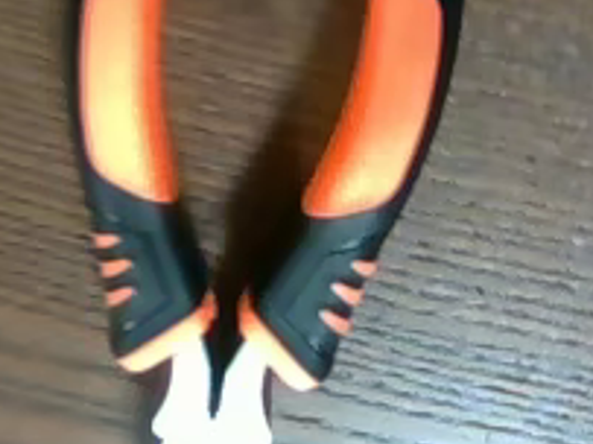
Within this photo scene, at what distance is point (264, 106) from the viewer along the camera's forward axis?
0.495 ft

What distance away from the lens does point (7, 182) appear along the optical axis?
152 mm

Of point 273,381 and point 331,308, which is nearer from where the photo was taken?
point 331,308

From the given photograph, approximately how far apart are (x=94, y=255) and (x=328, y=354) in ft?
0.14

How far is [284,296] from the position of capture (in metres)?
0.14

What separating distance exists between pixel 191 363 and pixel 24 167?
0.04m

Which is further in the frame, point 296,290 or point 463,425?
point 463,425

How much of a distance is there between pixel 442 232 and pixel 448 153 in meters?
0.01

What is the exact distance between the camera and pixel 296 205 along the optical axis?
0.16m

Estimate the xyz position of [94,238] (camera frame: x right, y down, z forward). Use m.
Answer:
(-0.031, 0.002, 0.142)

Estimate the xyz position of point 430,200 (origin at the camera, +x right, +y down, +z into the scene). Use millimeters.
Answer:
(21, -4, 157)

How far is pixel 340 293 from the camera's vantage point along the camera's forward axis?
0.14 metres

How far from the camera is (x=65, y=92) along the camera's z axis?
0.15 m

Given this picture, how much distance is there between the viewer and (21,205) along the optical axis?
154 millimetres

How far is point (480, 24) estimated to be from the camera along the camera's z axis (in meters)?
0.15

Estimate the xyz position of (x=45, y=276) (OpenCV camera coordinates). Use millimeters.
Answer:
(-43, 9, 158)

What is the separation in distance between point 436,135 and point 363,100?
21mm

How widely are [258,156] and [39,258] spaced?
0.04 m

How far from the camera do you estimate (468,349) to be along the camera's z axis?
166mm

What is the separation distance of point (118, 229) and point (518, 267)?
0.07m
